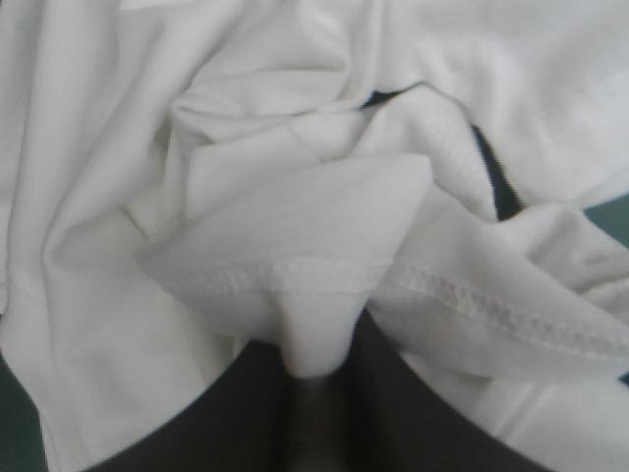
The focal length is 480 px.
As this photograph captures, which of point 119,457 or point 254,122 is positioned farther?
point 254,122

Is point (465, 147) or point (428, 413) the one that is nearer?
point (428, 413)

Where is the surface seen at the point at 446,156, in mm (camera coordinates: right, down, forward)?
(35, -15, 128)

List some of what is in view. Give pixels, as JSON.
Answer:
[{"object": "stitched hem", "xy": [472, 296]}]

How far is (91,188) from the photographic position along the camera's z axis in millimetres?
145

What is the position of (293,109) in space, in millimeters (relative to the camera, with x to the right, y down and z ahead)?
(-6, -29, 135)

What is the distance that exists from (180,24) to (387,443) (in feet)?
0.40

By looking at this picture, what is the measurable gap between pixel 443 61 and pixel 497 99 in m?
0.02

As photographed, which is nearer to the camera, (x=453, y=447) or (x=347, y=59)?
(x=453, y=447)

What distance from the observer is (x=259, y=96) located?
13.4 centimetres

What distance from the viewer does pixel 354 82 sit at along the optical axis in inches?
5.25

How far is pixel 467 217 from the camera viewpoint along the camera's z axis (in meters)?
0.12

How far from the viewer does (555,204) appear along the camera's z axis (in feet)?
0.42

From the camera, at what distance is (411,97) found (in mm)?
130

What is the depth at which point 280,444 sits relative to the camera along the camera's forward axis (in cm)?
8.5

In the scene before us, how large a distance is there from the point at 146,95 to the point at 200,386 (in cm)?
8.9

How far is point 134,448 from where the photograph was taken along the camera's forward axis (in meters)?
0.06
